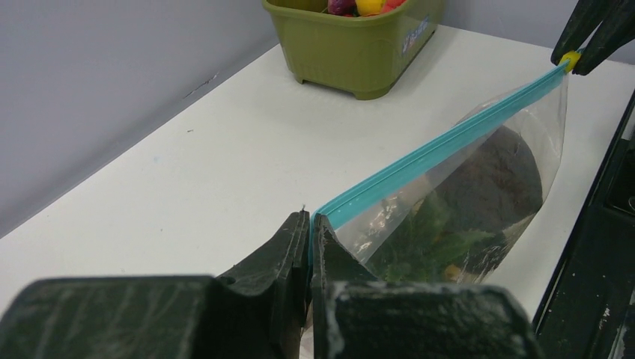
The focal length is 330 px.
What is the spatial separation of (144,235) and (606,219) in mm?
645

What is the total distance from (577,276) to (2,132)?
0.847 meters

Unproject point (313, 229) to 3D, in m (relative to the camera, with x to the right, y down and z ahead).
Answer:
(-0.003, 0.018, 0.123)

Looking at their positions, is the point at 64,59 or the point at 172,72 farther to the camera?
the point at 172,72

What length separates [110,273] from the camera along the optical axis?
1.523 feet

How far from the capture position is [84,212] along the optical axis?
21.44 inches

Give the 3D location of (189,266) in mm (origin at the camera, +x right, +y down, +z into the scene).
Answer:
(-186, 117, 455)

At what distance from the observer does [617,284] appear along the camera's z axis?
0.362 meters

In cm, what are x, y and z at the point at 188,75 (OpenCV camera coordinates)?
(-29.9, -24.1, 72.4)

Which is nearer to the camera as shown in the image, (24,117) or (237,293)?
(237,293)

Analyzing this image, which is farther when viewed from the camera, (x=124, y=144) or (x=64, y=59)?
(x=124, y=144)

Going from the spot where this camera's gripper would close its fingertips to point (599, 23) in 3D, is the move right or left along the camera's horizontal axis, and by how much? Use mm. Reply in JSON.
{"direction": "right", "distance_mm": 182}

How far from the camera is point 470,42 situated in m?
0.706

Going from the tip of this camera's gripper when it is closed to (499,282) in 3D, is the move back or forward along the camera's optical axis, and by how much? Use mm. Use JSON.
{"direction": "forward", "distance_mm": 237}

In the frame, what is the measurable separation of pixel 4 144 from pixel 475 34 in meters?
0.923

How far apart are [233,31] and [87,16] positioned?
0.297 meters

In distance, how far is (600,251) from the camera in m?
0.387

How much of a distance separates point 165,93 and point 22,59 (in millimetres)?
236

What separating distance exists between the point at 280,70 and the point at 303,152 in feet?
0.889

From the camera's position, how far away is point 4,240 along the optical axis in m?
0.528

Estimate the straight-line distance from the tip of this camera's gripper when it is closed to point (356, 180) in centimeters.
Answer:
36.7

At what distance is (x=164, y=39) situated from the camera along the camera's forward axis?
2.125ft

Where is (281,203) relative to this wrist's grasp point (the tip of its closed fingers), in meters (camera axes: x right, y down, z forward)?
(-0.057, 0.015, 0.353)

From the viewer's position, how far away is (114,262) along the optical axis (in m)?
0.475

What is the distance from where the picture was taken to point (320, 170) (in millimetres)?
535

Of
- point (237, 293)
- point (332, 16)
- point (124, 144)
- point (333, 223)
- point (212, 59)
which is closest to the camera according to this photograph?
point (237, 293)

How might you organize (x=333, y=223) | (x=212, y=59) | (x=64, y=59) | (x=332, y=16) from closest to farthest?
(x=333, y=223)
(x=332, y=16)
(x=64, y=59)
(x=212, y=59)
